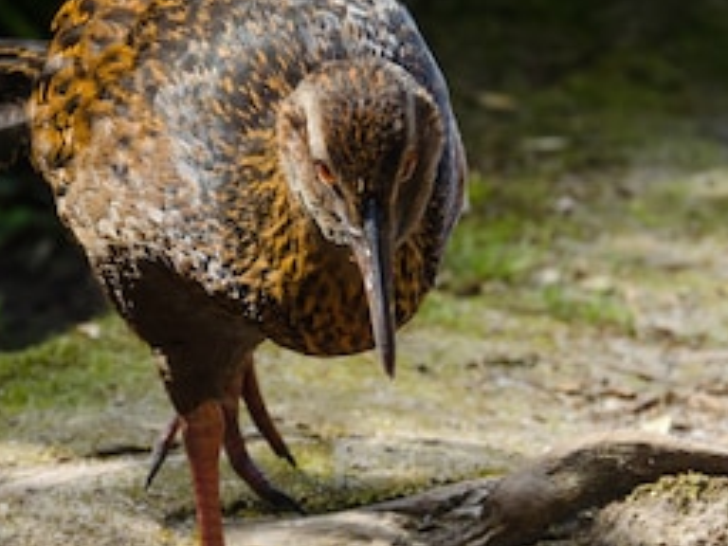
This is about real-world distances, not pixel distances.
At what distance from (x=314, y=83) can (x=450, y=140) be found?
37cm

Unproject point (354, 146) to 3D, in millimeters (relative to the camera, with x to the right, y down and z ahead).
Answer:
(-18, -216, 3447)

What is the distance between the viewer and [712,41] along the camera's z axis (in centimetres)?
760

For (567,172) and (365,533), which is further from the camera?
(567,172)

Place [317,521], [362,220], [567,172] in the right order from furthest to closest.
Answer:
[567,172], [317,521], [362,220]

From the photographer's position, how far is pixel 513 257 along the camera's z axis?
6168 millimetres

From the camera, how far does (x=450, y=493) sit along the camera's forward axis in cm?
412

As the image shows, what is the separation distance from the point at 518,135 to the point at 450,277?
4.16 feet

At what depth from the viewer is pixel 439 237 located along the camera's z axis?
3789 millimetres

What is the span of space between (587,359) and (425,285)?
1.76 metres

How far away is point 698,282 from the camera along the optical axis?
19.6 ft

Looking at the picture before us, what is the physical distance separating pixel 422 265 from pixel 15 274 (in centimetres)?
402

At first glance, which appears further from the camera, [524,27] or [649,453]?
[524,27]

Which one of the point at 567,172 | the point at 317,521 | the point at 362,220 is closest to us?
the point at 362,220

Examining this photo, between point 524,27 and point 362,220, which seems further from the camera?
point 524,27

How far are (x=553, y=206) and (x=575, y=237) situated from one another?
0.26 meters

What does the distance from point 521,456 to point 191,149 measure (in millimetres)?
1181

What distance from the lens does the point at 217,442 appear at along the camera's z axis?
12.9 ft

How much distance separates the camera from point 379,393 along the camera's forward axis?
16.6ft

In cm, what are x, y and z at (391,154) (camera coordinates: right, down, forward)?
(5, -20, 345)

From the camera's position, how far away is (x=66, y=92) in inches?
163

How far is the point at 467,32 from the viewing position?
7718 millimetres

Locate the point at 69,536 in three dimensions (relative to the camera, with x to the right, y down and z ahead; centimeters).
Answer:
(-59, 53, 398)
